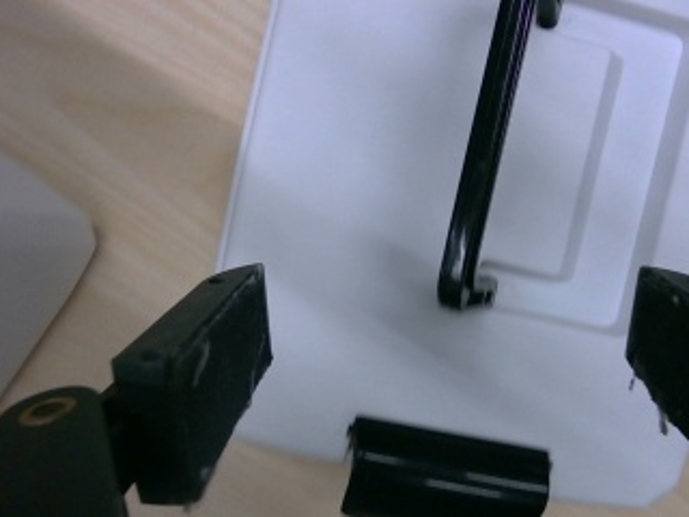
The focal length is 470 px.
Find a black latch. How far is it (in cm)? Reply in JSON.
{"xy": [448, 479], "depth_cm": 15.2}
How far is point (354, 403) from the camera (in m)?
0.153
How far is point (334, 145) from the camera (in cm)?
15.0
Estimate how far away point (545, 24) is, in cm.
15.8
